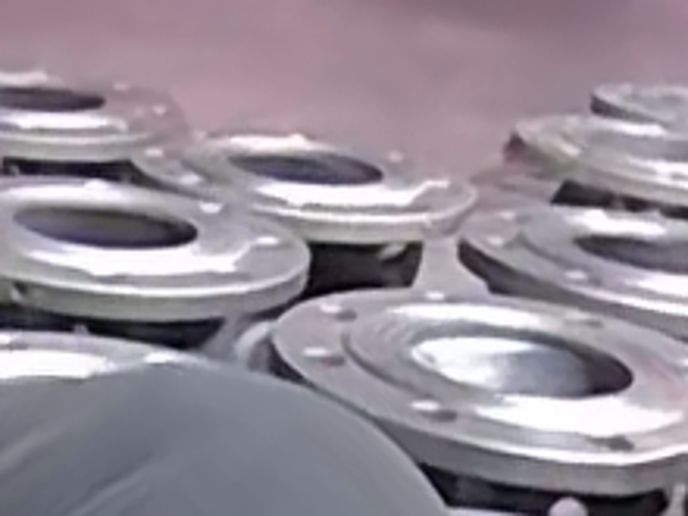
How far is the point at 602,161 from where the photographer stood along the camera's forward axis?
4.160 ft

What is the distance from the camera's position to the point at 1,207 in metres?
0.933

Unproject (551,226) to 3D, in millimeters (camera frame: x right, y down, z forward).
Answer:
(120, -18, 1064)

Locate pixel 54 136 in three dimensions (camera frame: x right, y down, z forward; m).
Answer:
(-0.186, -0.079, 1.134)

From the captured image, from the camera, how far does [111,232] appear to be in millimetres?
942

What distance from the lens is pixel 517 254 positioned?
1.005 meters

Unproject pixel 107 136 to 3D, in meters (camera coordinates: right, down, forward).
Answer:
(-0.152, -0.078, 1.133)

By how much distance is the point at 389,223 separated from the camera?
3.483 feet

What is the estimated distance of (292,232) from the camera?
0.987 metres

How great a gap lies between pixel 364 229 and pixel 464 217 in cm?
6.3

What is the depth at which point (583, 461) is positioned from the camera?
71.8 centimetres

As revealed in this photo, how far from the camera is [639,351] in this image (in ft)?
2.792

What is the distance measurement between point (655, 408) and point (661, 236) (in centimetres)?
31.4

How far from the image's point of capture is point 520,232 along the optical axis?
1.049 m
